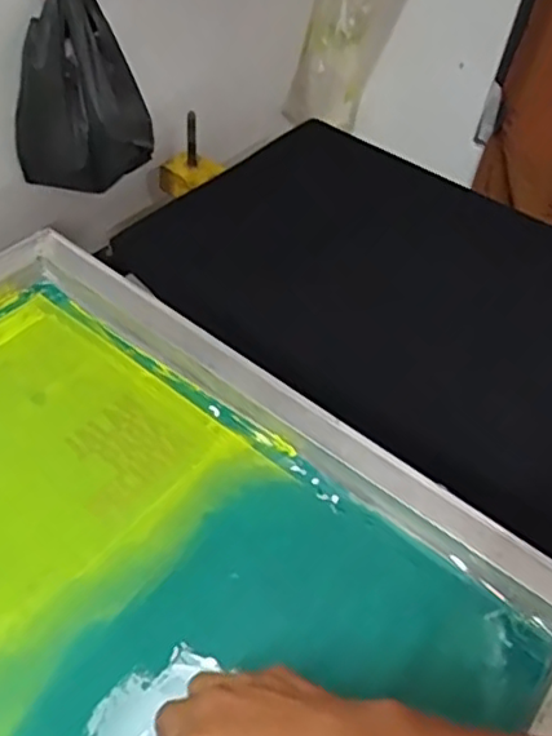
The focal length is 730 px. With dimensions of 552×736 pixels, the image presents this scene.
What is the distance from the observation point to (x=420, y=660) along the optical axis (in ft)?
1.754

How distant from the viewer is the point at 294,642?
540 millimetres

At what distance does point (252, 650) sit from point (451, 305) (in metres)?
0.518

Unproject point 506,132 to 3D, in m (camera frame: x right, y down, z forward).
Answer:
(0.365, -0.375, 1.142)

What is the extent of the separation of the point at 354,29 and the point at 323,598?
3.128ft

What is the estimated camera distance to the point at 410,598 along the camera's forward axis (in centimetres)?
55.9

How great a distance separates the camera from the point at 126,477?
61.5cm

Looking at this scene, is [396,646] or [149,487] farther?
[149,487]

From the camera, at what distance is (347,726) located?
339mm

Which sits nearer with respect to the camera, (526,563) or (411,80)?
(526,563)

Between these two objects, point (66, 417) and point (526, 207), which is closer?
point (66, 417)

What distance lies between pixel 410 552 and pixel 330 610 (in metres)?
0.082

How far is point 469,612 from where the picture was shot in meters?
0.556

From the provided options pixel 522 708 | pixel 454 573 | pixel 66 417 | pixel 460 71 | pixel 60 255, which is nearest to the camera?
pixel 522 708

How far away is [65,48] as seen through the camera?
750 millimetres

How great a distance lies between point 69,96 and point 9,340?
276 millimetres

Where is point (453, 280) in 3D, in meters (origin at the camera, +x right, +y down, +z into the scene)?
(0.219, -0.108, 0.896)

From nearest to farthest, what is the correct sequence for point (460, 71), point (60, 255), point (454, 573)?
point (454, 573) < point (60, 255) < point (460, 71)

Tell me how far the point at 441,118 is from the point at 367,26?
7.54 inches

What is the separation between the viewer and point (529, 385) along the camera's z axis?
86.1 cm

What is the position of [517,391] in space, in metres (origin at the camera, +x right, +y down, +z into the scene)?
(0.289, 0.028, 0.868)

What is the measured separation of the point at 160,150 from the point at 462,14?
0.499 metres

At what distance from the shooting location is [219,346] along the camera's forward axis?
689 mm
